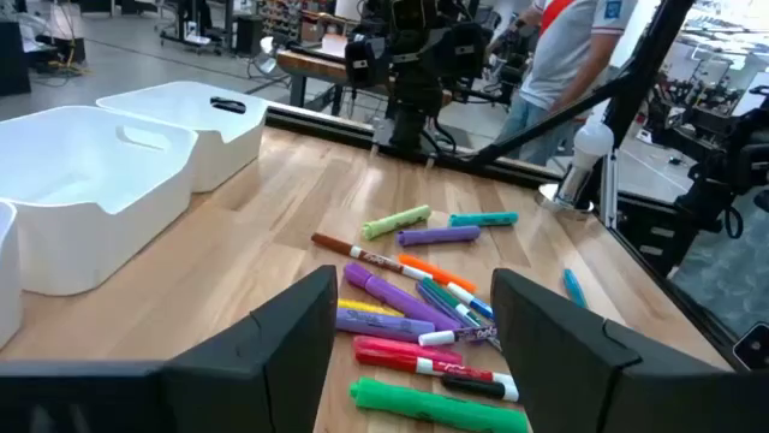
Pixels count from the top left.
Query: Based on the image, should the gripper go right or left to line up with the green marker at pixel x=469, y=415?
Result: right
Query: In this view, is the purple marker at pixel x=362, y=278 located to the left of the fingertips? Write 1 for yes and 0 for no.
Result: 1
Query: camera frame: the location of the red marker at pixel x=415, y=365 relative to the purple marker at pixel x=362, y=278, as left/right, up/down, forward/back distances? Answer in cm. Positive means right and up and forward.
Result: 4.4, -5.3, -7.9
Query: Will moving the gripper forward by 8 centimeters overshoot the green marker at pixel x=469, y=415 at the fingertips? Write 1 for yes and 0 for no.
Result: 0
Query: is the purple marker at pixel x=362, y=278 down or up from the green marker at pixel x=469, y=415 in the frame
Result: up
